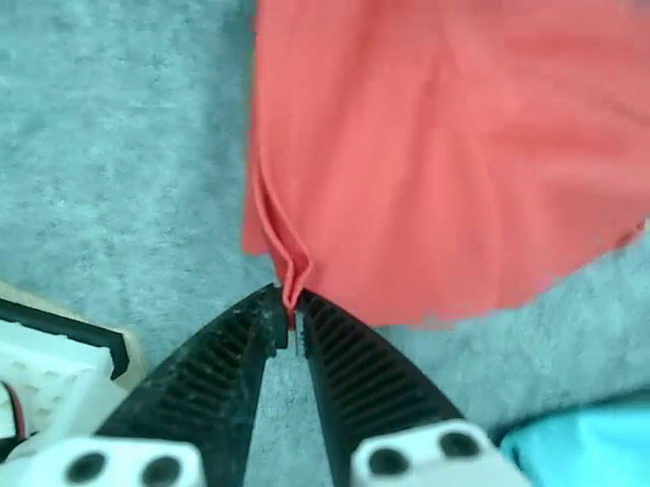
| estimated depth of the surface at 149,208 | 16.6 cm |
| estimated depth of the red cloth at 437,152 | 17.3 cm |
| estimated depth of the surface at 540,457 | 21.1 cm |
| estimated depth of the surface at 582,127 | 17.9 cm |
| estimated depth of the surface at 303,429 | 21.0 cm |
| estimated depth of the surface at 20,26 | 14.0 cm |
